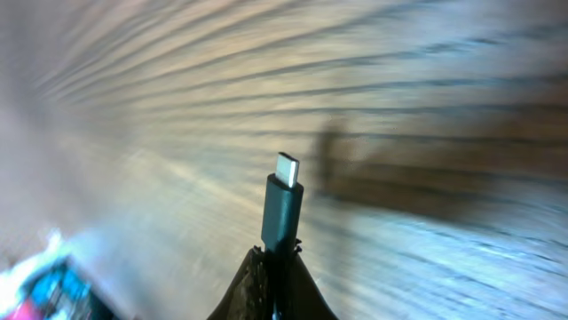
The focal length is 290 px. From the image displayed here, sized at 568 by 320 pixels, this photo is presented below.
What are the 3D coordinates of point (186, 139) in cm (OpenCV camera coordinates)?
(-4.8, -1.0, 14.7)

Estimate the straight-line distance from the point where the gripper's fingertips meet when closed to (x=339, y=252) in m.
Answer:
0.030

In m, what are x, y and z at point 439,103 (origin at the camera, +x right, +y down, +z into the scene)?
(0.039, -0.013, 0.070)

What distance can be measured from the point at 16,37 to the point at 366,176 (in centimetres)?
31.7

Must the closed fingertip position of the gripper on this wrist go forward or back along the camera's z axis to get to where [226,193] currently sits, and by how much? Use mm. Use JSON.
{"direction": "forward", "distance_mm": 50}

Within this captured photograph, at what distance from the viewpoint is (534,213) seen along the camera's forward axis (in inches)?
2.66

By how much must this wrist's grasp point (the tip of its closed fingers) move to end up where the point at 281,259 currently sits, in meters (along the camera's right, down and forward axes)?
(0.000, -0.007, -0.014)

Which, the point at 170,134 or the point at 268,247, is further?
the point at 170,134

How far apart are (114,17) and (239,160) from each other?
9.6cm

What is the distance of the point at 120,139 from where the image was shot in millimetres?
201

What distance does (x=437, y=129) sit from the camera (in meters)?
0.073

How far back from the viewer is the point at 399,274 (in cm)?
10.0

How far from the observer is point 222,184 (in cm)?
14.5

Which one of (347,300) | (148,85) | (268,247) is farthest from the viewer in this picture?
(148,85)

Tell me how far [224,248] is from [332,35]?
0.450ft

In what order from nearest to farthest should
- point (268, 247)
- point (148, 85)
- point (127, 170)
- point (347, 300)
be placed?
point (268, 247) → point (347, 300) → point (148, 85) → point (127, 170)

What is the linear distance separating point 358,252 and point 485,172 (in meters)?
0.053

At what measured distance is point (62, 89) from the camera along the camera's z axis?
0.756 feet

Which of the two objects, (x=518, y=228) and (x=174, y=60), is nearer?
(x=518, y=228)

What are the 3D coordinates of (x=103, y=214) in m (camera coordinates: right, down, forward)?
(-0.200, 0.063, 0.321)

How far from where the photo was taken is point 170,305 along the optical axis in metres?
0.308

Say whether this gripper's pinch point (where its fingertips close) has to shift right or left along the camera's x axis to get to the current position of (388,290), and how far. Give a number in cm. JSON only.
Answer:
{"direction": "right", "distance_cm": 4.0}

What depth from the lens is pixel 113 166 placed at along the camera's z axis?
0.233 m

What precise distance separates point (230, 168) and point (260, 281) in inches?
2.83

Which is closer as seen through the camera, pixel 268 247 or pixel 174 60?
pixel 268 247

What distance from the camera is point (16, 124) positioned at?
1.348ft
